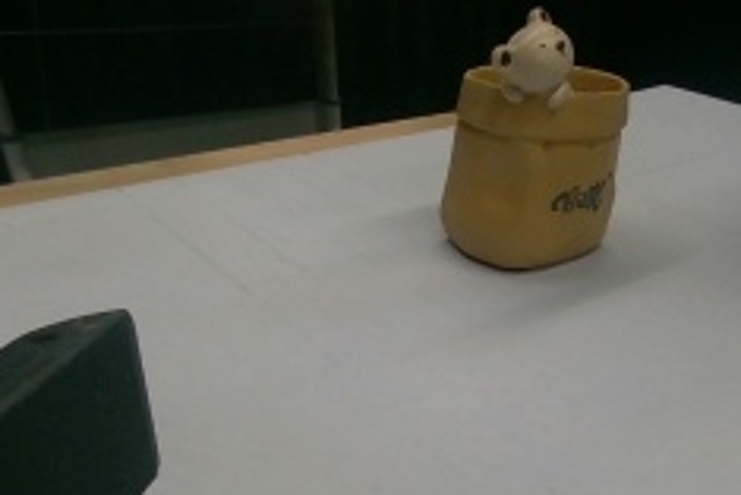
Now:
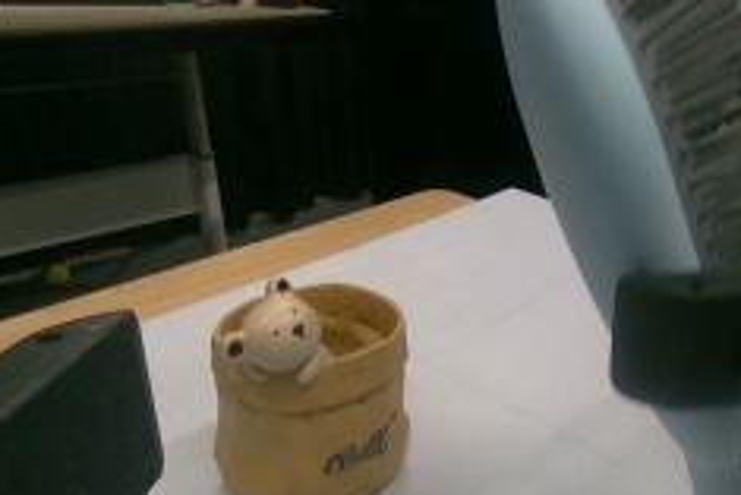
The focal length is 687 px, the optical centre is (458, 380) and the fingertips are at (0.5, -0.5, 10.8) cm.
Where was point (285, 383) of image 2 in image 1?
[537, 105]
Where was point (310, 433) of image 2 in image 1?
[547, 164]
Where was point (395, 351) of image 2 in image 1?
[621, 108]
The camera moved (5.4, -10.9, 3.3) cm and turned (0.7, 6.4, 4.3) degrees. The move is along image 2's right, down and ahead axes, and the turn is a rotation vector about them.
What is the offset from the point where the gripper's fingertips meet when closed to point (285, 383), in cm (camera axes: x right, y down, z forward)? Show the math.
Same point in image 1: (537, 105)
Lens distortion: small
Corrected for the turn = (537, 105) rotated by (-0.7, -6.4, -4.3) degrees = (440, 114)
Disparity in y = 114 - 383 = -269 px
Pixels from centre = 114 - 380 = -266 px
Depth = (focal length × move down - pixels from centre × move ahead) / disparity = (687 × (-10.9) - (-266) × 3.3) / (-269) = (-7488.3 - (-877.8)) / (-269) = -6610.5 / (-269) = 24.6 cm
Right of the camera = (x - centre x) × depth / focal length = (285 - 458) × 24.6 / 687 = -6.2 cm
Down from the camera = (y - centre y) × depth / focal length = (383 - 380) × 24.6 / 687 = 0.1 cm
Offset = (right, down, depth) - fingertips = (-6.2, 0.1, 24.6) - (0.5, -0.5, 10.8) = (-6.7, 0.6, 13.8) cm
Between the fingers? no
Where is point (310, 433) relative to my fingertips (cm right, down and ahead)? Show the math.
Same point in image 1: (547, 164)
Lens distortion: small
Corrected for the turn = (547, 164) rotated by (-0.7, -6.4, -4.3) degrees = (454, 171)
Disparity in y = 171 - 433 = -262 px
Pixels from centre = 171 - 380 = -209 px
Depth = (focal length × move down - pixels from centre × move ahead) / disparity = (687 × (-10.9) - (-209) × 3.3) / (-262) = (-7488.3 - (-689.7)) / (-262) = -6798.6 / (-262) = 25.9 cm
Right of the camera = (x - centre x) × depth / focal length = (310 - 458) × 25.9 / 687 = -5.6 cm
Down from the camera = (y - centre y) × depth / focal length = (433 - 380) × 25.9 / 687 = 2.0 cm
Offset = (right, down, depth) - fingertips = (-5.6, 2.0, 25.9) - (0.5, -0.5, 10.8) = (-6.1, 2.5, 15.1) cm
Between the fingers? no
